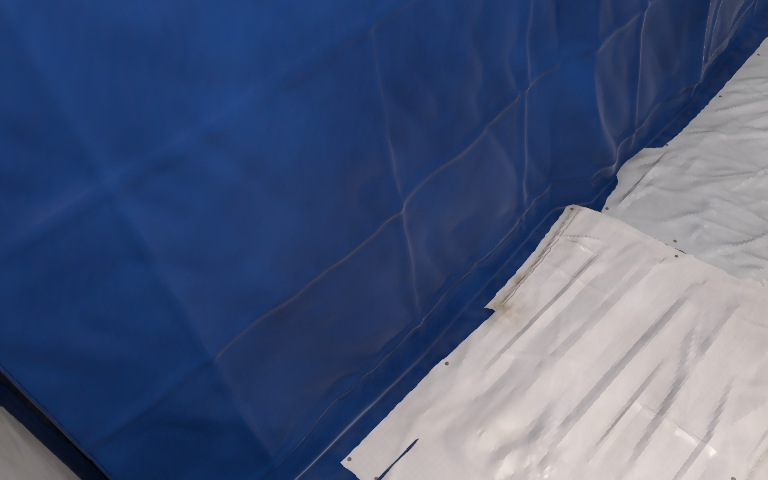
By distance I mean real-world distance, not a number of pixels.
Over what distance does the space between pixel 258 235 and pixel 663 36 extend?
1519mm

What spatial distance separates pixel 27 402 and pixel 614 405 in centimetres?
134.1

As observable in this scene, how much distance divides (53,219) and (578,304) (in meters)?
1.41

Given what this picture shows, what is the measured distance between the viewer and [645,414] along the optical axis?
1.64 meters

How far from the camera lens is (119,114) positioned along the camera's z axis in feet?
2.81

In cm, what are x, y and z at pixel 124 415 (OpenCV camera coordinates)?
(-44.5, 30.1, 112.9)

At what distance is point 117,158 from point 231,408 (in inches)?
24.06

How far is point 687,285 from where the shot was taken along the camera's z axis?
1878 millimetres

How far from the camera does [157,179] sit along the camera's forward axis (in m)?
0.95

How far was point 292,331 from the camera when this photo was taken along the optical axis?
1361 millimetres

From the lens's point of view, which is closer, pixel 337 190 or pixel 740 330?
pixel 337 190

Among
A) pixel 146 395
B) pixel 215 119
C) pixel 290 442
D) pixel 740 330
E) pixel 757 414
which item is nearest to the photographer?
pixel 215 119

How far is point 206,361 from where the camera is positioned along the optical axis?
119.7 centimetres

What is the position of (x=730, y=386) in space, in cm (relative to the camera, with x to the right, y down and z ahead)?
(88.4, 37.4, 167.8)

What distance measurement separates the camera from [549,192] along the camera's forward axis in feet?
6.68

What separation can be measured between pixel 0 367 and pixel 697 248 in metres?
1.80

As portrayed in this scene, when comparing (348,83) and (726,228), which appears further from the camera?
(726,228)

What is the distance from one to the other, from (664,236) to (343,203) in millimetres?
1178

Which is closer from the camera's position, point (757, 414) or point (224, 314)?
point (224, 314)

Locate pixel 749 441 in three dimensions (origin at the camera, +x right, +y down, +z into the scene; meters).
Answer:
(0.885, 0.488, 1.592)

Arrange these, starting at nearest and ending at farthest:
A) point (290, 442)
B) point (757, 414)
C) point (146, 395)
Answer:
point (146, 395)
point (290, 442)
point (757, 414)

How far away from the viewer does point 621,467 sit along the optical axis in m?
1.56

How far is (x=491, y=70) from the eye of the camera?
1.49 meters
